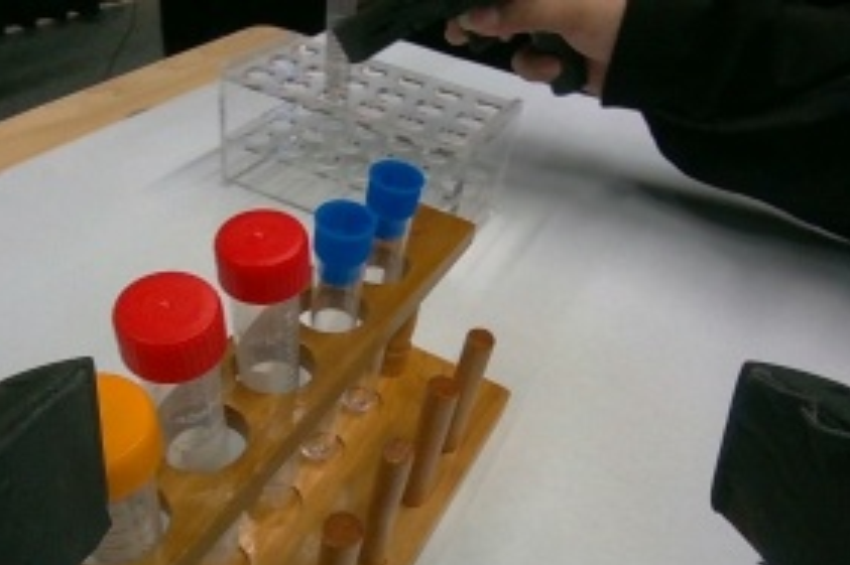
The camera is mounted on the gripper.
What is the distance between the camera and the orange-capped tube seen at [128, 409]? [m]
0.113 m
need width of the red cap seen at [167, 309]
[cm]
2.0 cm
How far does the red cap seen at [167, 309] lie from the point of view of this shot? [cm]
12.4 cm
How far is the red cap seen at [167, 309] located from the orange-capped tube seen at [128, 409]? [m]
0.022 m
